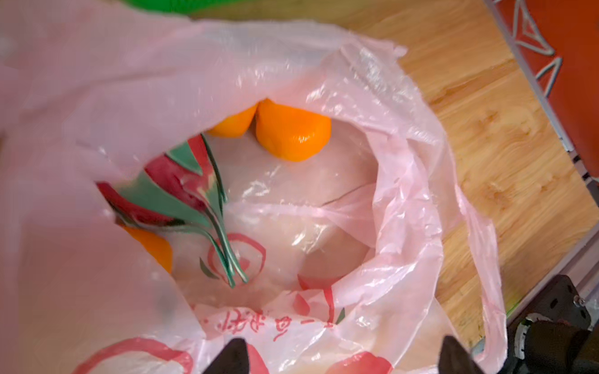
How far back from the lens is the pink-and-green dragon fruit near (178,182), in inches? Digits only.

9.2

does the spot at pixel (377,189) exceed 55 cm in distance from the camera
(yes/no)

No.

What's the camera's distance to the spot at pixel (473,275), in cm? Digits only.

33.9

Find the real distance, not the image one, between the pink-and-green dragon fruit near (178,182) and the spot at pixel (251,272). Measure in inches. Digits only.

4.1

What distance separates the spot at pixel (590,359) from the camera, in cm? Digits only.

23.0

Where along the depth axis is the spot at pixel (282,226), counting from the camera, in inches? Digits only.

12.0

